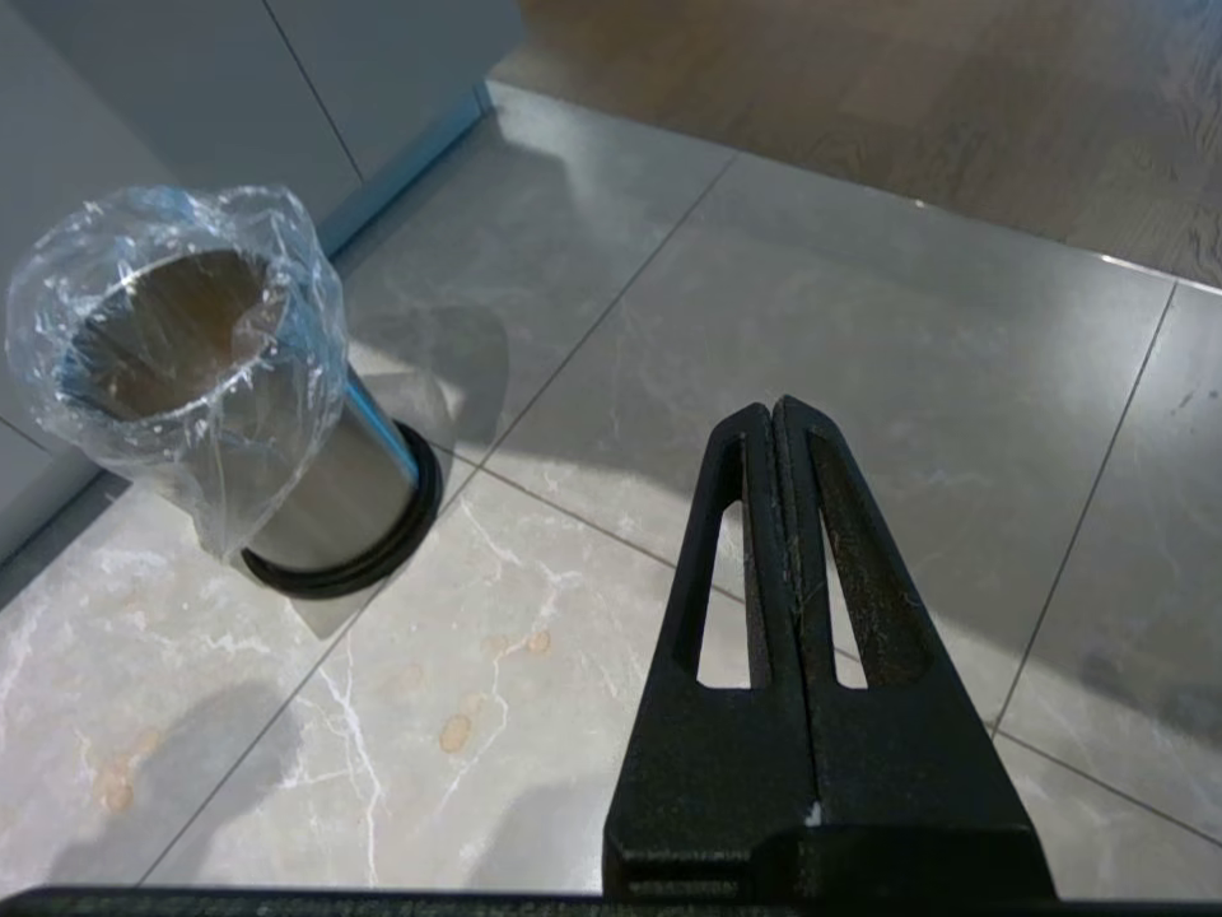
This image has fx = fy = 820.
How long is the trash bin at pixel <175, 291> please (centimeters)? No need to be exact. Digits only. 40
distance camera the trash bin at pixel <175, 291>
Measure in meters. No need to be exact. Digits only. 0.72
